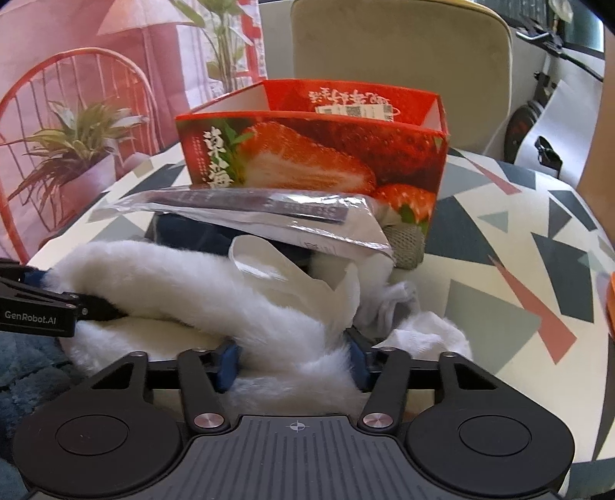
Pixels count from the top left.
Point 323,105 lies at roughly 425 millimetres from the camera.
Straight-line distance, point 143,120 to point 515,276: 723 millimetres.
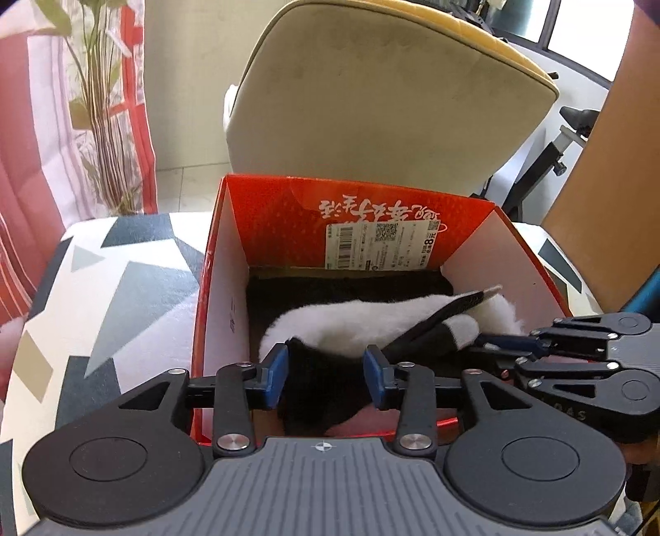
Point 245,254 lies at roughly 325 millimetres from the camera.
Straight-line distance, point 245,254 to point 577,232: 711 millimetres.
